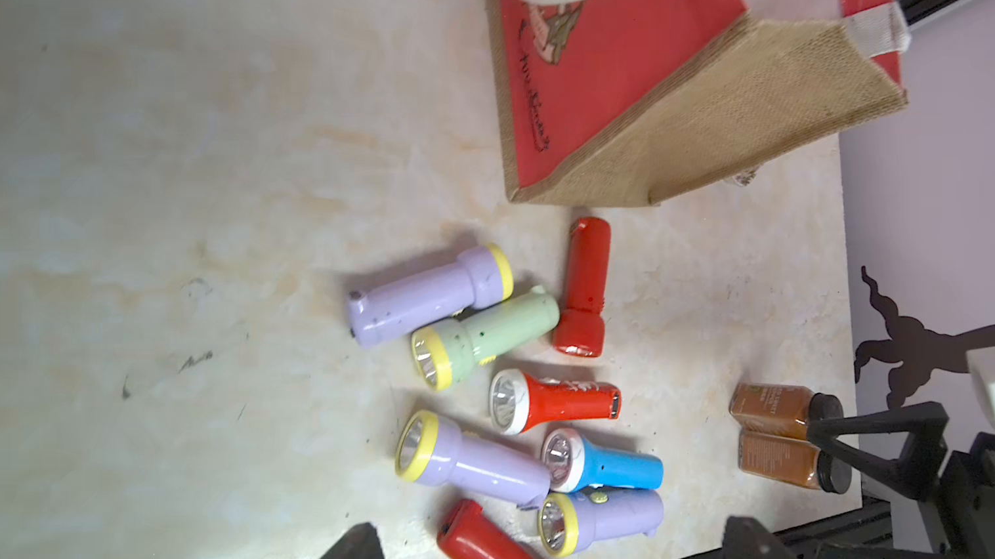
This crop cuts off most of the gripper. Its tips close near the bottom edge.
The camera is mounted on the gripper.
Measured at the fingertips, my distance to the lilac flashlight at pixel (427, 296) is 24.7 cm.
Before approaching the bag at pixel (677, 64), the arm must first move 7.1 cm right and 8.8 cm up.
The pale green flashlight at pixel (453, 346) lies roughly 23.2 cm from the fingertips.
Along the gripper's pointing direction, the bag at pixel (677, 64) lies ahead of the fingertips by 21.0 cm.
